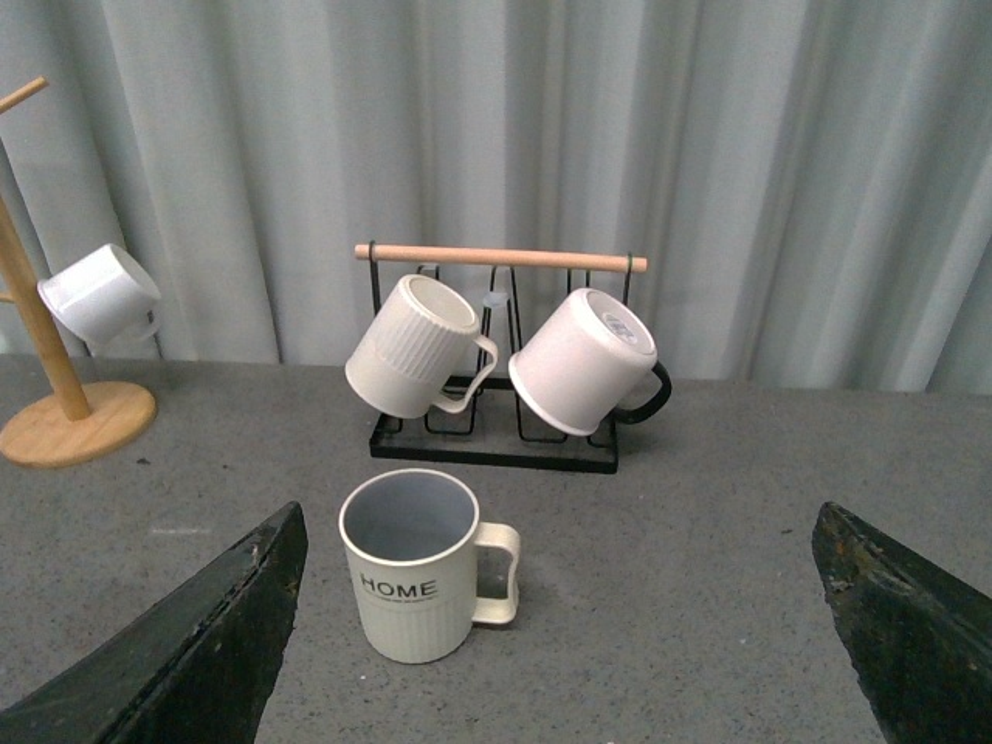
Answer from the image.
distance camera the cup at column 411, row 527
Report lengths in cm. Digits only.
42.9

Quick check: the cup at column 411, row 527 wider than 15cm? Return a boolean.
false

